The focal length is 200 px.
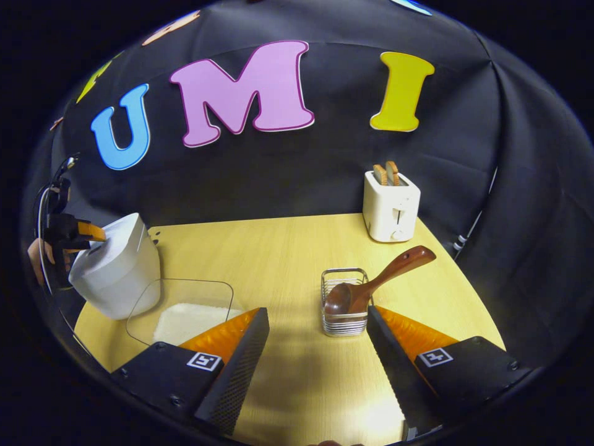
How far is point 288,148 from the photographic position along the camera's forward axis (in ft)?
1.68

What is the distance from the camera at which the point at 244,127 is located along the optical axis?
1.470 ft

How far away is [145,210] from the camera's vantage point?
0.64 metres

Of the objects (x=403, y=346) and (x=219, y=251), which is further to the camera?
(x=219, y=251)

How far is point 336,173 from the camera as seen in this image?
584 mm

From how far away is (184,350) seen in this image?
0.07 m

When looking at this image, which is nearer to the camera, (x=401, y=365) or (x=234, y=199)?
(x=401, y=365)

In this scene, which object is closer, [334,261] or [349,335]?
[349,335]

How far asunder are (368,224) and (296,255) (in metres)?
0.23

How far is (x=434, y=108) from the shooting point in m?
0.39

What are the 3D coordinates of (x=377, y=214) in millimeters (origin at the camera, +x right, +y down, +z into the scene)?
(206, -25, 480)

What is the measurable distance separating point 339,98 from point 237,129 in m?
0.27

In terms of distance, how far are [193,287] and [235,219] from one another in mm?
340

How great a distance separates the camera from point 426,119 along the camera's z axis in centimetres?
42.3

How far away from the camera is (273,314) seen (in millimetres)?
352

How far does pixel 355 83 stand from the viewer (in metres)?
0.36

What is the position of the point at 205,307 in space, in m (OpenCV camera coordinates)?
(-0.198, 0.201, 0.360)

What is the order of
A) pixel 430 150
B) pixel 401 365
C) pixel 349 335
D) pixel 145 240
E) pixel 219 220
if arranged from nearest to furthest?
pixel 401 365 → pixel 349 335 → pixel 145 240 → pixel 430 150 → pixel 219 220

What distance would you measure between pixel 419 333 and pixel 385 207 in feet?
1.36

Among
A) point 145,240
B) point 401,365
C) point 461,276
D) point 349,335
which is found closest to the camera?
point 401,365

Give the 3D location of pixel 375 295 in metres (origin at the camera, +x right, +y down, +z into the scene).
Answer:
(0.156, 0.164, 0.355)

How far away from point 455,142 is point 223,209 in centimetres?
81.5

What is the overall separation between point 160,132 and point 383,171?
644 millimetres
